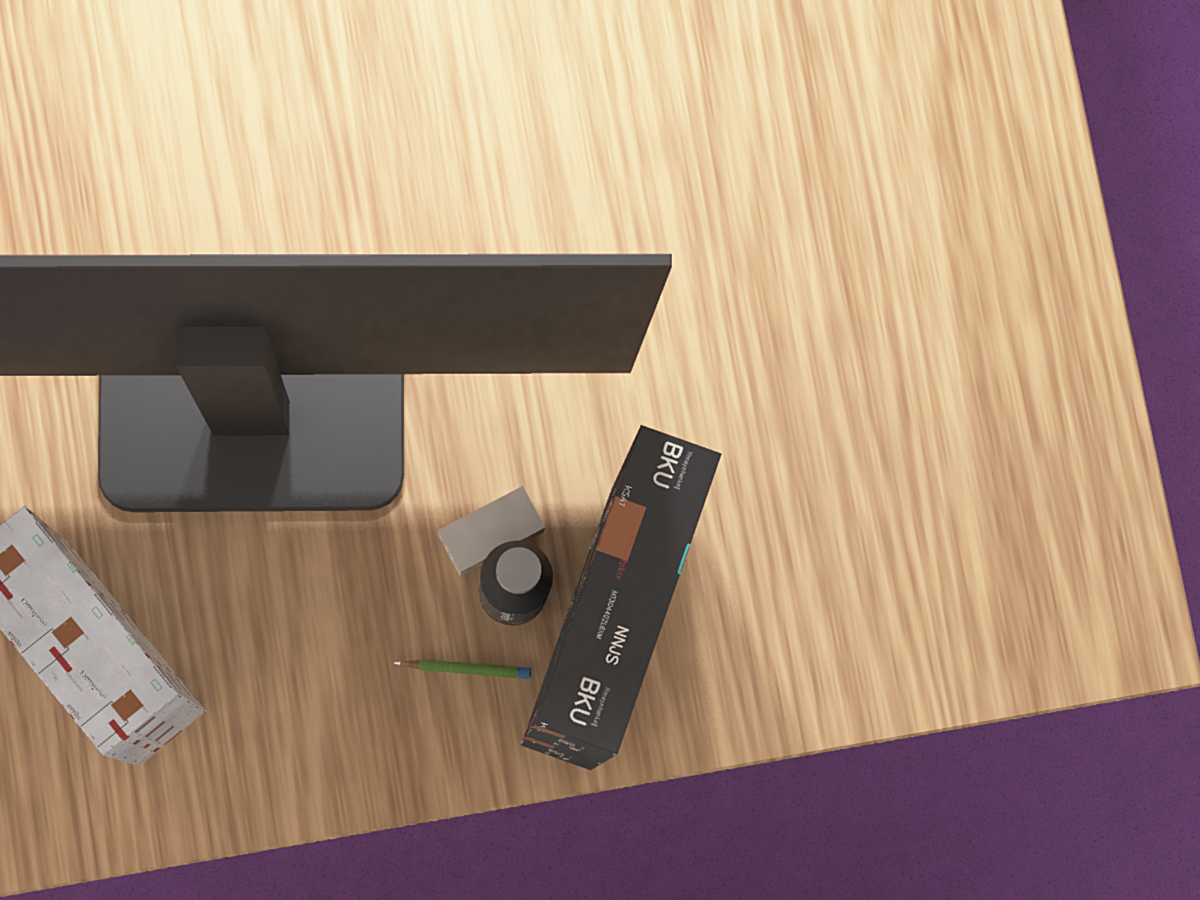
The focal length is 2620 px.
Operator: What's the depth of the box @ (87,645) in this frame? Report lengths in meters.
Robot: about 1.67 m
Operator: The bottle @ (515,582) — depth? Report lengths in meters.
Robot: about 1.76 m
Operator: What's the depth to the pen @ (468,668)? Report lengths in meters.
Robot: about 1.88 m
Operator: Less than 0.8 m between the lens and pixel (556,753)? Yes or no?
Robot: no
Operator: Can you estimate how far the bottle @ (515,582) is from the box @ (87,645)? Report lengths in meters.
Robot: about 0.29 m
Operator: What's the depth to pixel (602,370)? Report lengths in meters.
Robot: about 1.81 m
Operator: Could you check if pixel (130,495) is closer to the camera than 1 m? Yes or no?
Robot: no
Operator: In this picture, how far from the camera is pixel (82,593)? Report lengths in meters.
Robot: about 1.68 m
